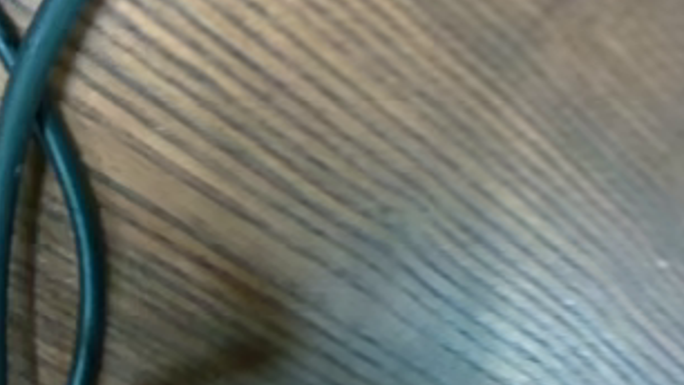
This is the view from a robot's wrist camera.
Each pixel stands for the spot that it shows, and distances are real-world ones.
Q1. The spot at pixel (x=314, y=19) to the spot at pixel (x=52, y=200), how far?
A1. 1.7 inches.

Q2. Depth to the spot at pixel (x=314, y=19), please.
A2. 4.0 inches.

Q3. Which one is less deep in the scene, the spot at pixel (x=682, y=307) or the spot at pixel (x=179, y=164)?
A3. The spot at pixel (x=179, y=164).

Q4. Estimate depth: the spot at pixel (x=52, y=200).
A4. 3.6 inches.

Q5. Tell me the distance from the viewpoint to the spot at pixel (x=430, y=119).
A5. 4.4 inches.

Q6. Find the distance between the spot at pixel (x=682, y=307) and the spot at pixel (x=573, y=383).
A6. 1.0 inches.

Q7. If you measured straight from the spot at pixel (x=430, y=119) to the spot at pixel (x=30, y=359) with a ruler, what would you get?
A7. 2.6 inches.

